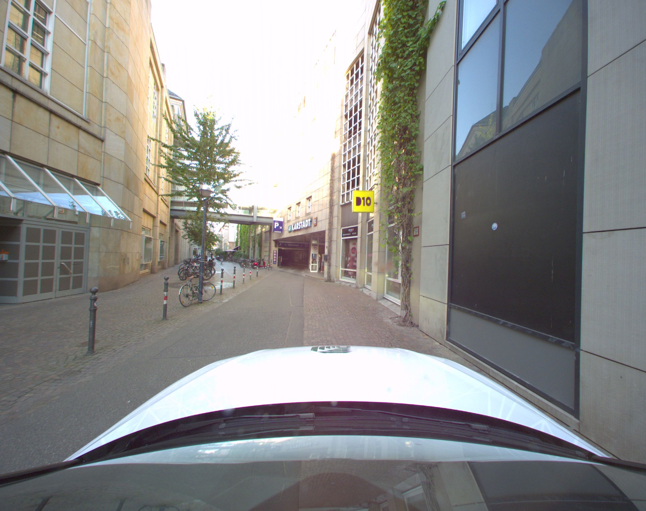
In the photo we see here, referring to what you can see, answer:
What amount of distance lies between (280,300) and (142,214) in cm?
975

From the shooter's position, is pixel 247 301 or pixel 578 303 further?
pixel 247 301

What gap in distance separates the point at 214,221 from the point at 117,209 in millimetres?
10808

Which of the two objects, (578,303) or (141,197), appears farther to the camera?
(141,197)

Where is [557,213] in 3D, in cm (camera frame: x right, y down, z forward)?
(226, -39, 237)

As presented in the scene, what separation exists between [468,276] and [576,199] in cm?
167

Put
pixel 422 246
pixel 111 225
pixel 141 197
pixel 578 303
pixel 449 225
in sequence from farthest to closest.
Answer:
1. pixel 141 197
2. pixel 111 225
3. pixel 422 246
4. pixel 449 225
5. pixel 578 303

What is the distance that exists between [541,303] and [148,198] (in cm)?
1791

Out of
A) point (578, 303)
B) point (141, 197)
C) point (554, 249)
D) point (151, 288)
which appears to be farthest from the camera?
point (141, 197)

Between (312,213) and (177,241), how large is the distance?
70.6 ft

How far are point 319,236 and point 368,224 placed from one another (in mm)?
9946

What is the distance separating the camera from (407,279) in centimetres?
584

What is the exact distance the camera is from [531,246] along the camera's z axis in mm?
2685

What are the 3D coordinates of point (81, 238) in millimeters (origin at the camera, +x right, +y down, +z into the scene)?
(-8502, -532, 8359)

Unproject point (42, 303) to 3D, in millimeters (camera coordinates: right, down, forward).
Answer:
(-8215, 1393, 6979)

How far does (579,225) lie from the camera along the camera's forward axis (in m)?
2.14

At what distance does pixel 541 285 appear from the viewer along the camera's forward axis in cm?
250

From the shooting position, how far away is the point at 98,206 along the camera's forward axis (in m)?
7.88

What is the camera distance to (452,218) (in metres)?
4.17

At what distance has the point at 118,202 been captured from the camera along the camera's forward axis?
945 cm

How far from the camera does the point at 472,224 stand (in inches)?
142

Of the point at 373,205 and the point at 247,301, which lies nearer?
the point at 247,301

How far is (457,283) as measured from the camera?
3939mm
